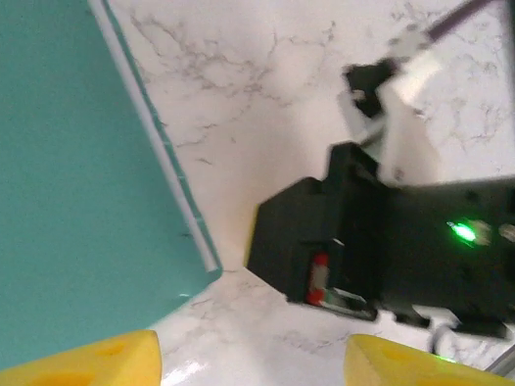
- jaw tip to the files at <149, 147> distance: 15.1 cm.
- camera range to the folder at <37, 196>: 18.6 cm.
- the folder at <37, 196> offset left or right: Left 10.7 cm.
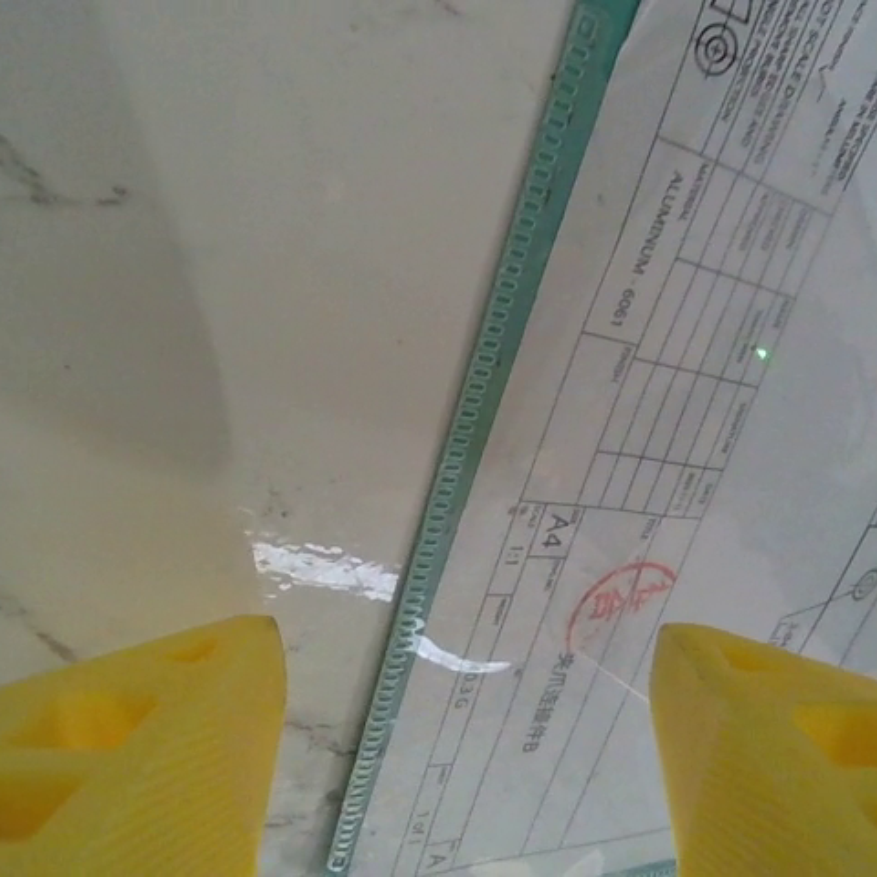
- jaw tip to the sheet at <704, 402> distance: 5.7 cm.
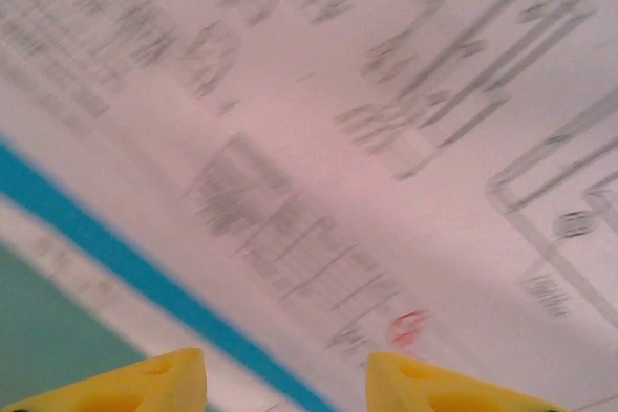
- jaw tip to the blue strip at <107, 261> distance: 13.6 cm.
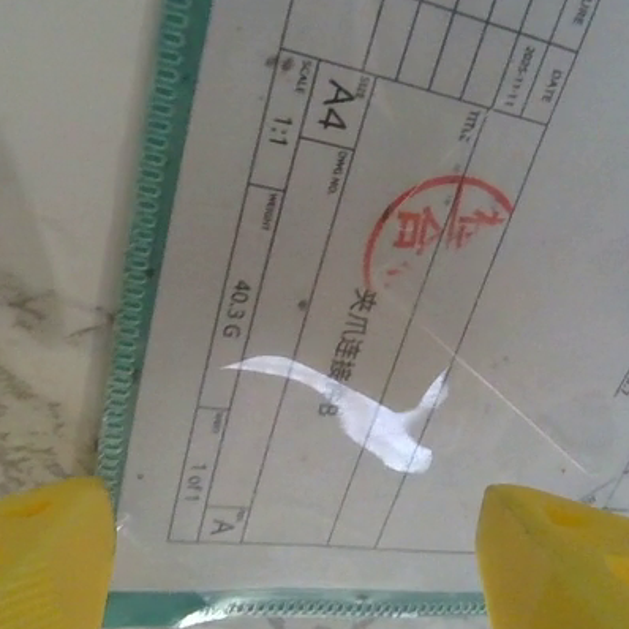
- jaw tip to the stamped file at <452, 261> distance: 4.5 cm.
